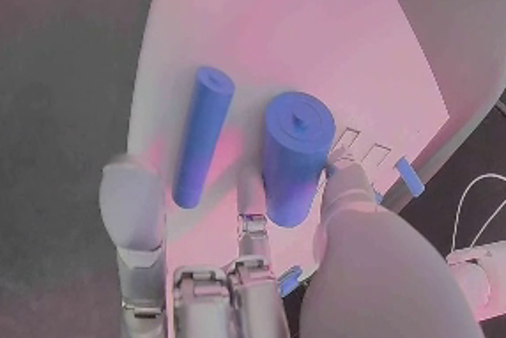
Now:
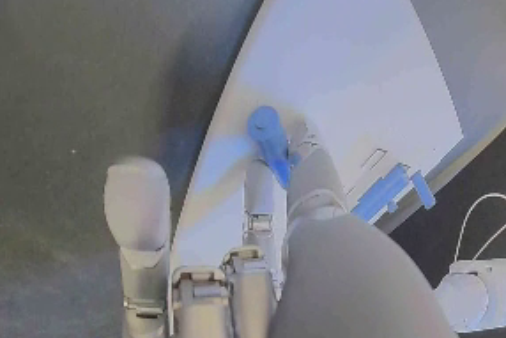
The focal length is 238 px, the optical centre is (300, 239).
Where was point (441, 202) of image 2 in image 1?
[431, 189]
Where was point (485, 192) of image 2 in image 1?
[478, 173]
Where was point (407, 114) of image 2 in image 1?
[380, 87]
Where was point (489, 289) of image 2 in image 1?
[490, 275]
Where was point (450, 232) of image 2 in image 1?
[444, 221]
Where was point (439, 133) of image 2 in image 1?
[423, 115]
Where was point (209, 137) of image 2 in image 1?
[128, 133]
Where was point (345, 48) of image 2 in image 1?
[280, 1]
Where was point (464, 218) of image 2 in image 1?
[458, 203]
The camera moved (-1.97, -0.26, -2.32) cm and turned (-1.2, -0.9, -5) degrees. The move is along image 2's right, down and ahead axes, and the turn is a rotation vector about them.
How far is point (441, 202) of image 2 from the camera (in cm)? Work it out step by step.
Same point in image 1: (431, 189)
Lens distortion: too large to triangulate
Depth ≈ 71.7 cm
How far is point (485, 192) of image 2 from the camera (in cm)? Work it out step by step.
Same point in image 1: (478, 173)
Lens distortion: too large to triangulate
Depth ≈ 62.1 cm
